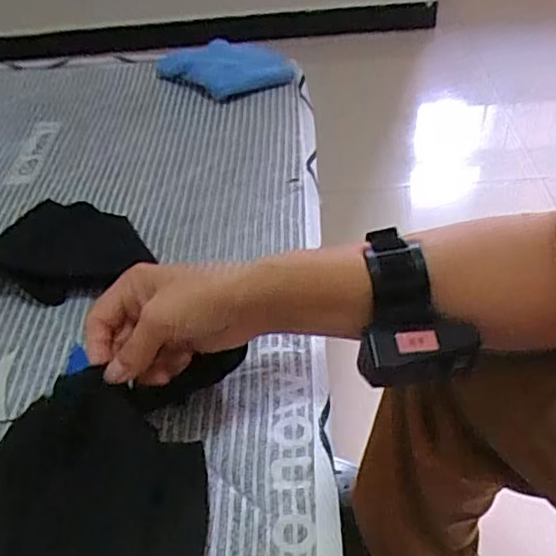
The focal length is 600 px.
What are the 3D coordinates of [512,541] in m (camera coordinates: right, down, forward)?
(0.298, 0.335, 0.763)

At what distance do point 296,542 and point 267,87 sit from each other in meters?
0.56

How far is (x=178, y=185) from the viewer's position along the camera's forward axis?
0.61 meters

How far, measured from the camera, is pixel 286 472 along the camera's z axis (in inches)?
15.21

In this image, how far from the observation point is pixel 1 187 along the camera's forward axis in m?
0.65

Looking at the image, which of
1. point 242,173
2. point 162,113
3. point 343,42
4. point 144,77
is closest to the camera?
point 242,173

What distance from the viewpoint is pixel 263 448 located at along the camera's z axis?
0.40m

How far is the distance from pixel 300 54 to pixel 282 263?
182.2cm

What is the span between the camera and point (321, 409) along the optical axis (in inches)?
16.45

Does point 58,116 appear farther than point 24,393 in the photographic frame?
Yes

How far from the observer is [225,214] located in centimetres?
57.5

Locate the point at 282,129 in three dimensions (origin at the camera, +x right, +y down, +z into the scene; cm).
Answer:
(0.4, -16.1, 65.0)

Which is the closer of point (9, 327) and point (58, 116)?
point (9, 327)

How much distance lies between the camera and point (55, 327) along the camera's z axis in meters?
0.49

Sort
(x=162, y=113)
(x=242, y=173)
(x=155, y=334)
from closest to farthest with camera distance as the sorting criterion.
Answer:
1. (x=155, y=334)
2. (x=242, y=173)
3. (x=162, y=113)

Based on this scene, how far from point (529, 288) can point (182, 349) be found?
8.77 inches

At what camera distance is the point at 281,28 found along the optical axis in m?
2.21

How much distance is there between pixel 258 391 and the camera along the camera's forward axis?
42.8 cm

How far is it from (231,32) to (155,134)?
1.65 metres

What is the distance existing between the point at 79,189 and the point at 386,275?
0.40m

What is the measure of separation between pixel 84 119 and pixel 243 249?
1.070ft

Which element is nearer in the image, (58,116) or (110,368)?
(110,368)

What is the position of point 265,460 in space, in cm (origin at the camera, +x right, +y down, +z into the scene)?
(-0.8, 12.0, 39.2)
